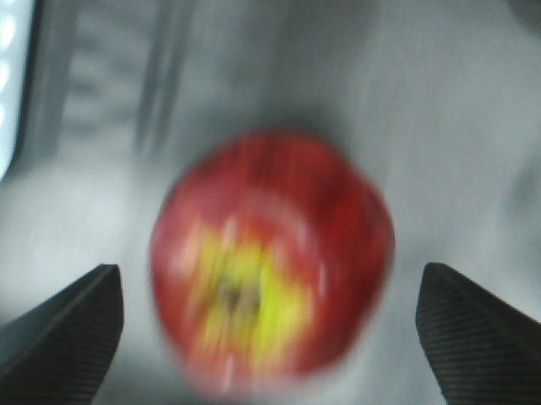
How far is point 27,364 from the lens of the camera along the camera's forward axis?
0.250ft

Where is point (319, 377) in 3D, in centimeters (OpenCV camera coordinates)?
(2.2, 8.0, 19.8)

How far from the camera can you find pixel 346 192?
0.13m

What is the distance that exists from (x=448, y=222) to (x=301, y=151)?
0.07 metres

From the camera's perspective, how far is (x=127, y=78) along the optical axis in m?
0.17

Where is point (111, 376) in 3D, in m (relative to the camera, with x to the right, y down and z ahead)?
(-0.078, 0.085, 0.213)

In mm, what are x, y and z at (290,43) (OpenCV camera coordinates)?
(8, -61, 162)

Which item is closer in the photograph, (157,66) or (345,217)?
(345,217)

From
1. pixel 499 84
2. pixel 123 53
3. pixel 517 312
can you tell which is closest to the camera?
pixel 517 312

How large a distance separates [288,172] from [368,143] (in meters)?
0.05

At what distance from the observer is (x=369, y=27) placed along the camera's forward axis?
15.6 centimetres

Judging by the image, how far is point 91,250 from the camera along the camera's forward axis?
191 millimetres

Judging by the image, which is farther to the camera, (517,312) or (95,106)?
(95,106)

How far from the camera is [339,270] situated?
0.398ft

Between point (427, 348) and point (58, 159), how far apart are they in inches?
6.32

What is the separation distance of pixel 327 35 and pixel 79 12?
0.10m

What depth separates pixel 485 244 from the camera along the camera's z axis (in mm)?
164

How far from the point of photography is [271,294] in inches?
4.78

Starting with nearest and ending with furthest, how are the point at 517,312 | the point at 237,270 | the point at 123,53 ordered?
the point at 517,312
the point at 237,270
the point at 123,53

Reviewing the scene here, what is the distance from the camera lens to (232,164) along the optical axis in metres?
0.13

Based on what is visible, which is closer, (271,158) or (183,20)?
(271,158)

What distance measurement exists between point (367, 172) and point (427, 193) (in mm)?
24

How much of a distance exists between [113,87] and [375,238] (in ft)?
0.40
